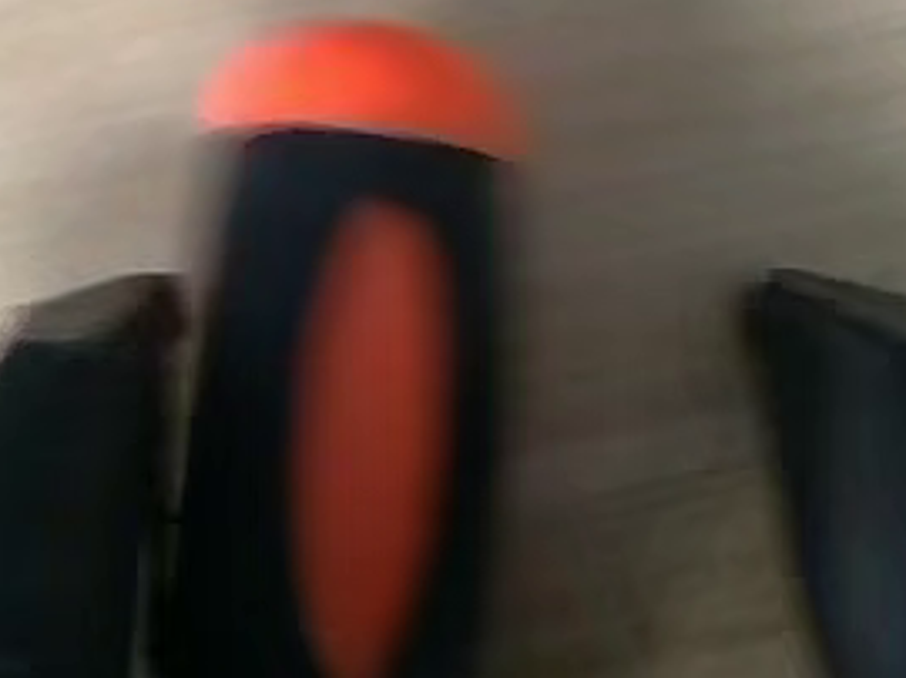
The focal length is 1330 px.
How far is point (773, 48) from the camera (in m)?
0.12
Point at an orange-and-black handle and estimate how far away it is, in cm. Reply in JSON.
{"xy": [320, 612], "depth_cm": 8.9}
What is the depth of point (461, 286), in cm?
9.7
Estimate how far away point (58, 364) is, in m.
0.09
